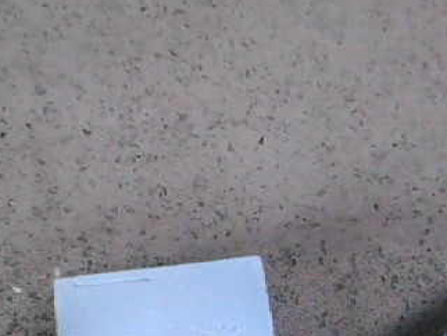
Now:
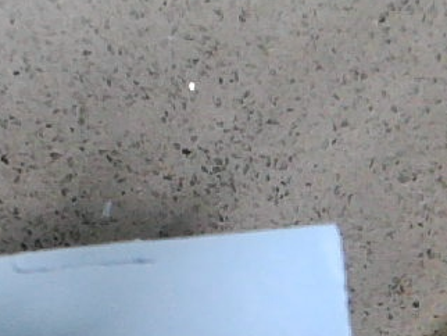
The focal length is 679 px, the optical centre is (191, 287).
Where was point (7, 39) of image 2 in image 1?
[392, 118]
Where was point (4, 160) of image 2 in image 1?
[378, 207]
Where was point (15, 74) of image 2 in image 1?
[395, 144]
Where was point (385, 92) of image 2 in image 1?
out of view
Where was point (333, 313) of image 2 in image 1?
moved
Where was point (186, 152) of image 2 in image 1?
out of view
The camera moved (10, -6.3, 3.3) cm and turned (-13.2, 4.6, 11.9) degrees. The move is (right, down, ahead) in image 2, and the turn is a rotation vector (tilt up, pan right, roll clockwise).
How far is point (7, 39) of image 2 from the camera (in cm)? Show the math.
Same point in image 1: (392, 118)
Lens distortion: small
Corrected for the turn = (392, 118) rotated by (13.2, -4.6, -11.9) degrees = (292, -92)
Parallax in x = 292 - 7 = 285 px
Pixels from centre = 292 - 191 = 101 px
Depth = (focal length * move right - pixels from centre * move ahead) / parallax = (679 * 10 - 101 * 3.3) / 285 = (6790 - 333.3) / 285 = 6456.7 / 285 = 22.7 cm
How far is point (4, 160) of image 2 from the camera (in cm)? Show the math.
Same point in image 1: (378, 207)
Lens distortion: small
Corrected for the turn = (378, 207) rotated by (13.2, -4.6, -11.9) degrees = (292, 11)
Parallax in x = 292 - 4 = 288 px
Pixels from centre = 292 - 191 = 101 px
Depth = (focal length * move right - pixels from centre * move ahead) / parallax = (679 * 10 - 101 * 3.3) / 288 = (6790 - 333.3) / 288 = 6456.7 / 288 = 22.4 cm
